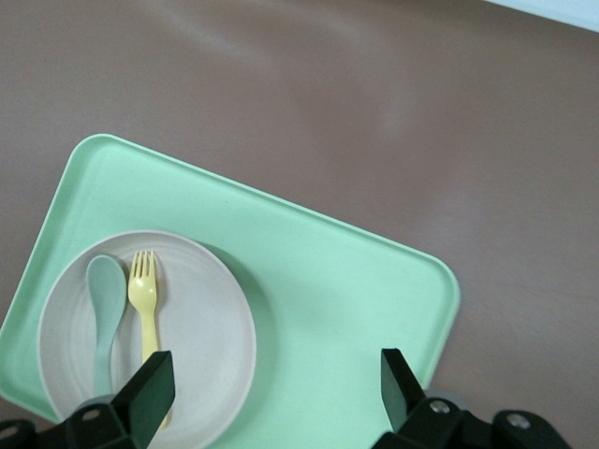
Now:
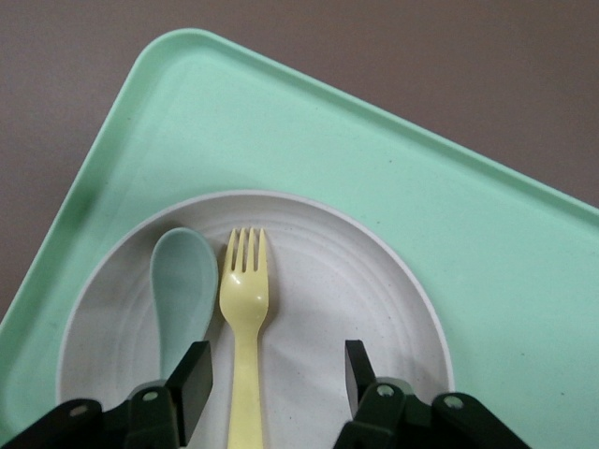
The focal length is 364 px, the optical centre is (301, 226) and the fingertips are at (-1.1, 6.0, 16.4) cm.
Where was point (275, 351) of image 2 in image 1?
[166, 321]
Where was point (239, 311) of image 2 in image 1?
[140, 300]
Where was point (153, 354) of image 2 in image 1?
[95, 333]
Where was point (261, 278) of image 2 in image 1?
[151, 279]
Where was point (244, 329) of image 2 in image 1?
[145, 310]
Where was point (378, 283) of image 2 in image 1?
[220, 277]
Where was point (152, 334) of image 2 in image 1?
[93, 320]
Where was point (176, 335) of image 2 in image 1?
[106, 320]
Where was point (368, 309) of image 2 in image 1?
[217, 292]
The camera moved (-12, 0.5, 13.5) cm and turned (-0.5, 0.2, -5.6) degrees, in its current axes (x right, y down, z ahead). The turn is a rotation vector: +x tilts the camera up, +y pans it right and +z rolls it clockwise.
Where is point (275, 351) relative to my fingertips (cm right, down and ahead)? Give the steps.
Match in image 1: (166, 321)
Lens distortion: small
With the camera's turn undone = (166, 321) rotated by (0.5, -0.2, 5.6) degrees = (156, 304)
Disparity in x = 156 - 275 = -119 px
Pixels from centre = 156 - 301 = -145 px
Depth = (focal length · move right - pixels from centre · move ahead) / disparity = (364 · (-12) - (-145) · 13.5) / (-119) = (-4368 - (-1957.5)) / (-119) = -2410.5 / (-119) = 20.3 cm
Right of the camera = (x - centre x) · depth / focal length = (275 - 301) · 20.3 / 364 = -1.5 cm
Down from the camera = (y - centre y) · depth / focal length = (351 - 226) · 20.3 / 364 = 7.0 cm
From the fingertips = (right, down, depth) - fingertips = (-1.5, 7.0, 20.3) - (-1.1, 6.0, 16.4) = (-0.4, 1.0, 3.9) cm
Is that point where the fingertips would close? no
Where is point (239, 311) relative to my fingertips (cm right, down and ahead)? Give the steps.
Match in image 1: (140, 300)
Lens distortion: small
With the camera's turn undone = (140, 300) rotated by (0.5, -0.2, 5.6) degrees = (132, 281)
Disparity in x = 132 - 239 = -107 px
Pixels from centre = 132 - 301 = -169 px
Depth = (focal length · move right - pixels from centre · move ahead) / disparity = (364 · (-12) - (-169) · 13.5) / (-107) = (-4368 - (-2281.5)) / (-107) = -2086.5 / (-107) = 19.5 cm
Right of the camera = (x - centre x) · depth / focal length = (239 - 301) · 19.5 / 364 = -3.3 cm
Down from the camera = (y - centre y) · depth / focal length = (311 - 226) · 19.5 / 364 = 4.6 cm
From the fingertips = (right, down, depth) - fingertips = (-3.3, 4.6, 19.5) - (-1.1, 6.0, 16.4) = (-2.2, -1.4, 3.1) cm
Is that point where the fingertips would close? no
